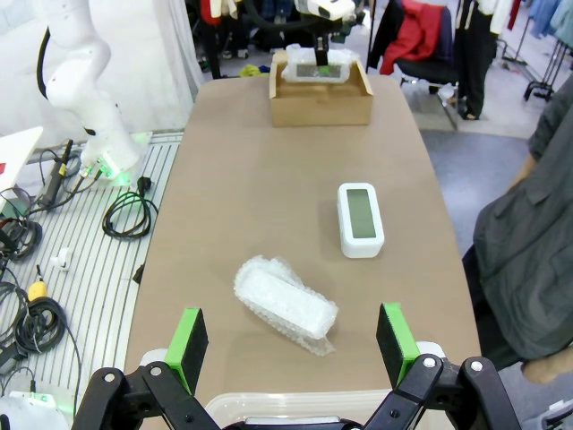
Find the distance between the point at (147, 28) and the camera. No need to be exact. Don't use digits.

one hundred forty-four centimetres

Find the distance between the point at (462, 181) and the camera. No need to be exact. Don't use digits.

one hundred eighty-four centimetres

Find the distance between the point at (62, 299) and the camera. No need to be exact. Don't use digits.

sixty-eight centimetres

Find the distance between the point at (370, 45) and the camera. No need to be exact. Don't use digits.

two hundred thirty-one centimetres

